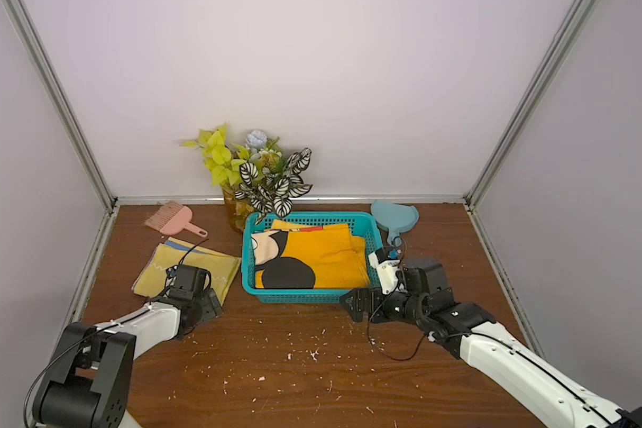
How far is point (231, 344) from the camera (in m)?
0.933
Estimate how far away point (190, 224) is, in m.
1.177
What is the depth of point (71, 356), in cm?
47.7
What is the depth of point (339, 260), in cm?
101.0
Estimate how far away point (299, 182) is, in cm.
98.3
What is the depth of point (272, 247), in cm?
101.5
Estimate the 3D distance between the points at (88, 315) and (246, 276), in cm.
43.1
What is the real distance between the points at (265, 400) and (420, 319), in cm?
40.2
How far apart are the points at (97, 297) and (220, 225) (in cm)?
39.6
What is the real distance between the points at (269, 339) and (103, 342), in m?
0.489
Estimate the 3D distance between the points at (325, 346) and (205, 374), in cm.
28.8
